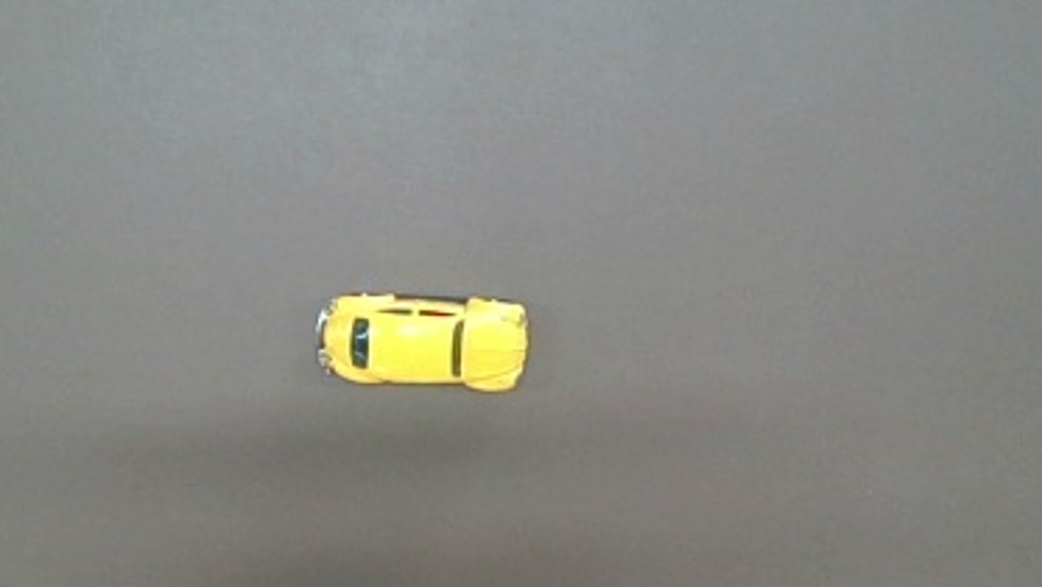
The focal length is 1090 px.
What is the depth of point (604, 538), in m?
0.610
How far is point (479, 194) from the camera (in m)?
0.571
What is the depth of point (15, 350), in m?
0.578
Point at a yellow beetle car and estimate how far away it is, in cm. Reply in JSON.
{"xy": [375, 336], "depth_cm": 55.4}
